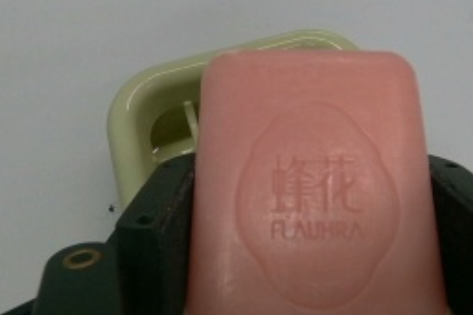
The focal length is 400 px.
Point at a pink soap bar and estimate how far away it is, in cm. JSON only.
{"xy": [319, 306], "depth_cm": 6.7}
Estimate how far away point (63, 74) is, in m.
0.16
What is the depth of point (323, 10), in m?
0.18
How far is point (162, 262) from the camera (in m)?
0.07
